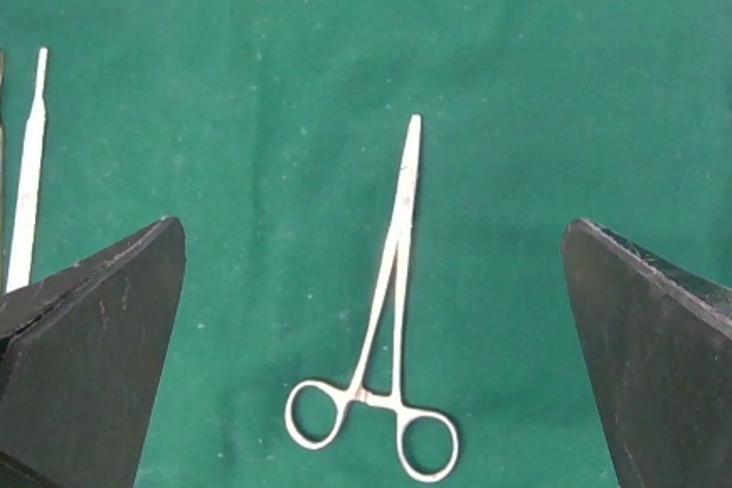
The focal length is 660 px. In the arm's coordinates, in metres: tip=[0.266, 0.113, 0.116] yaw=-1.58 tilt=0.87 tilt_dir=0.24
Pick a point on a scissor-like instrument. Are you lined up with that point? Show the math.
Scissor-like instrument: pixel (396, 246)
Spot straight below the gripper: (452, 194)
Gap right in the picture ~ -0.021 m
Gap up in the picture ~ -0.020 m
Picture right, in the arm's axes = (cos(yaw), sin(yaw)) = (cos(-1.58), sin(-1.58)) = (-0.009, -1.000)
Picture up, in the arm's axes = (-sin(yaw), cos(yaw)) = (1.000, -0.009)
Move = gap right * picture right + gap up * picture up = -0.021 * (-0.009, -1.000) + (-0.020) * (1.000, -0.009) = (-0.020, 0.021) m
Goal = tip + move = (0.266, 0.113) + (-0.020, 0.021) = (0.246, 0.134) m
Length of the move = sqrt((-0.020)**2 + 0.021**2) = 0.029 m
Lined up (within 0.02 m)? 0.029 >= 0.02, so no
